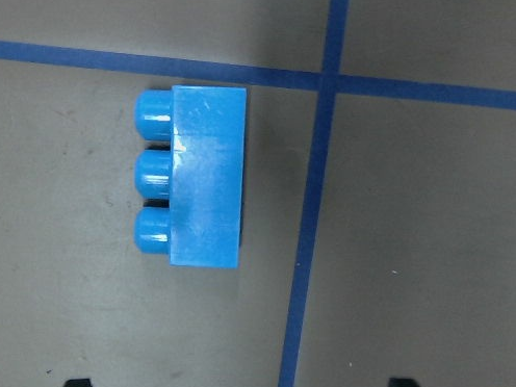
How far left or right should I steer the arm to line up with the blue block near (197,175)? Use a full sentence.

The left-right offset of the blue block near (197,175) with respect to the end effector is 1.8 centimeters left.

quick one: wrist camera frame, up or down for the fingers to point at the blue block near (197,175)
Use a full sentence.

As shown by the wrist cam, the gripper reaches the blue block near (197,175) in aim by moving up.

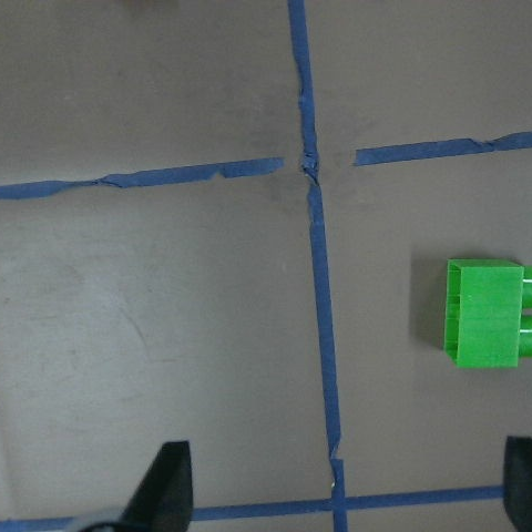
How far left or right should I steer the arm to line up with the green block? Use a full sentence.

The left-right offset of the green block with respect to the end effector is 9.7 centimeters right.

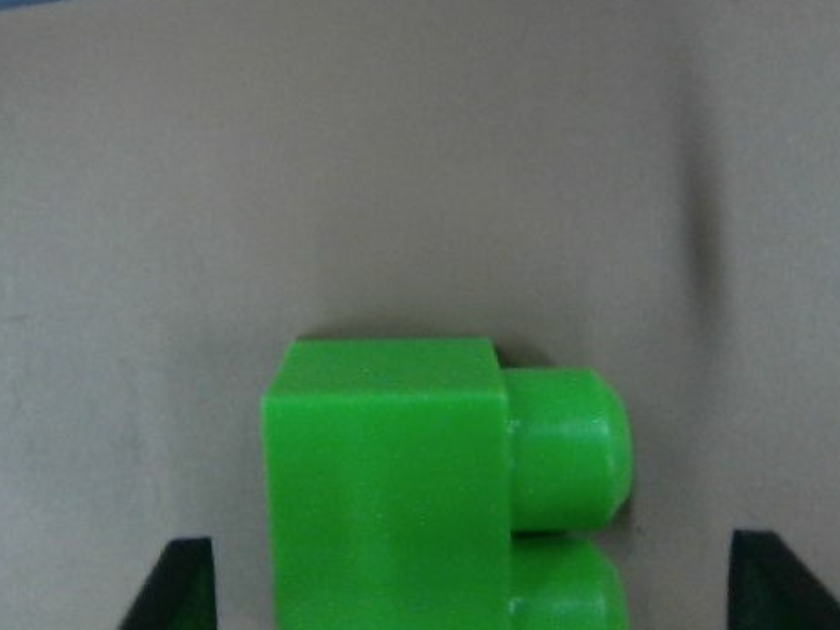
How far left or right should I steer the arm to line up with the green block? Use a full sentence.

The left-right offset of the green block with respect to the end effector is 1.0 centimeters left.

